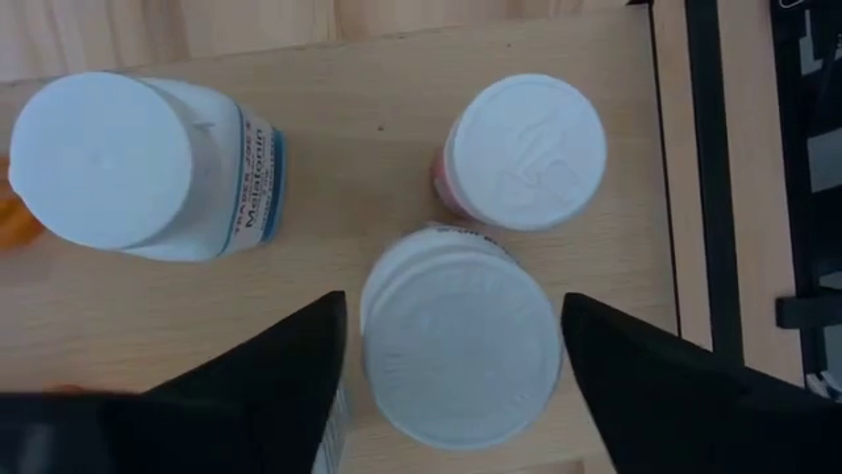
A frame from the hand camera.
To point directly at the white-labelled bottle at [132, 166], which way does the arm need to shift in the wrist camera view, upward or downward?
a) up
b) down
a
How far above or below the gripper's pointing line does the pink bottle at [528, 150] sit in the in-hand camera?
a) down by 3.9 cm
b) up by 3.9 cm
b
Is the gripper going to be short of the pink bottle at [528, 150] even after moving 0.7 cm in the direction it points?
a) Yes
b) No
a
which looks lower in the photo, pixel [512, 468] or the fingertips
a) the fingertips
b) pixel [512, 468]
b
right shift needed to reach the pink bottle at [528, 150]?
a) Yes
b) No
a
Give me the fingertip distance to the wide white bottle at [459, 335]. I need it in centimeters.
1.7 cm
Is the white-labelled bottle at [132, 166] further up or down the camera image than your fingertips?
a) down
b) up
b
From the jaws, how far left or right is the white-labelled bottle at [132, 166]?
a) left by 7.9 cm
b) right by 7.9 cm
a
